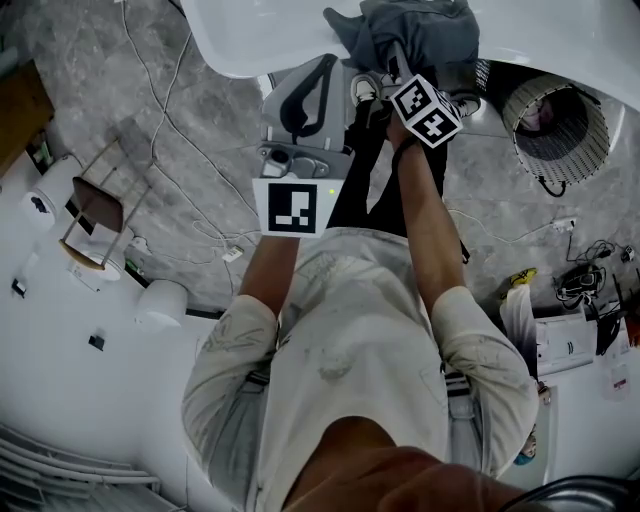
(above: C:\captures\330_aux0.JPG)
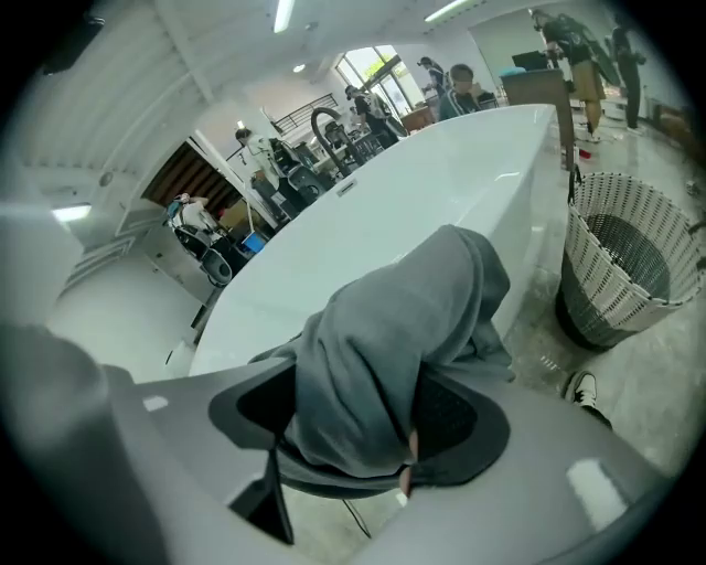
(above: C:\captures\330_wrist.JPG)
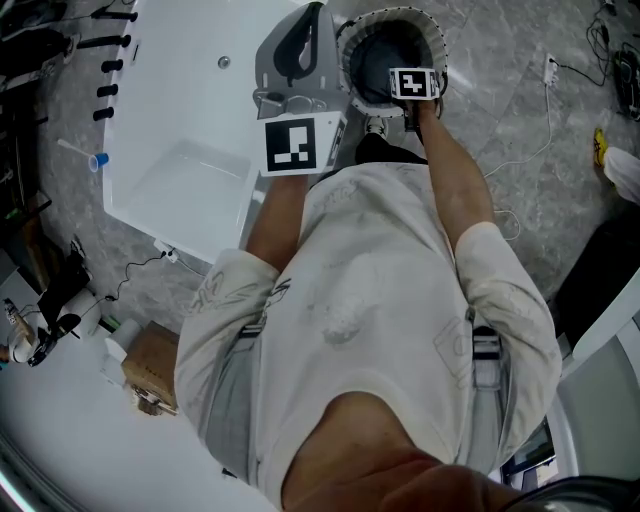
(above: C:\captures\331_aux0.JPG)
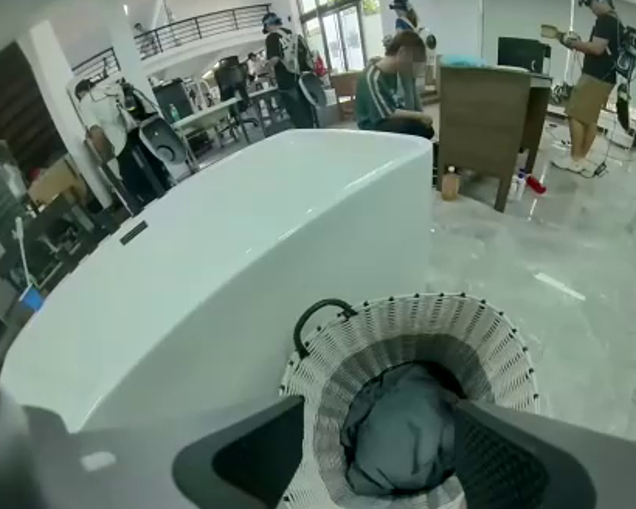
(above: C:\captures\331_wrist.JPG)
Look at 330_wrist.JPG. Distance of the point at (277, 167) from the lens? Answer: The camera is 157.4 centimeters from the point at (277, 167).
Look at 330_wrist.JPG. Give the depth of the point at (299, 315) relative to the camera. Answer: Somewhere near 68.6 centimeters.
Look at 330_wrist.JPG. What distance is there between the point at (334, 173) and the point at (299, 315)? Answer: It's about 316.9 centimeters.
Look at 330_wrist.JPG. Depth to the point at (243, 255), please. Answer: About 224.7 centimeters.
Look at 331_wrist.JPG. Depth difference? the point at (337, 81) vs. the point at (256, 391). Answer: The point at (337, 81) is 280.1 centimeters farther back.
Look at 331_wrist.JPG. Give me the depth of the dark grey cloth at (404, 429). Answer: Approximately 35.6 centimeters.
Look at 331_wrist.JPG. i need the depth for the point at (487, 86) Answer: Somewhere near 79.8 centimeters.
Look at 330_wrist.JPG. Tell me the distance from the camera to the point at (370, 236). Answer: The point at (370, 236) sits about 73.4 centimeters away.
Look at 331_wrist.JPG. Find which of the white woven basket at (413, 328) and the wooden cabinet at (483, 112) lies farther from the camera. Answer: Probably the wooden cabinet.
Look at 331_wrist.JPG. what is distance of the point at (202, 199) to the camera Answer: Its depth is about 84.3 centimeters.
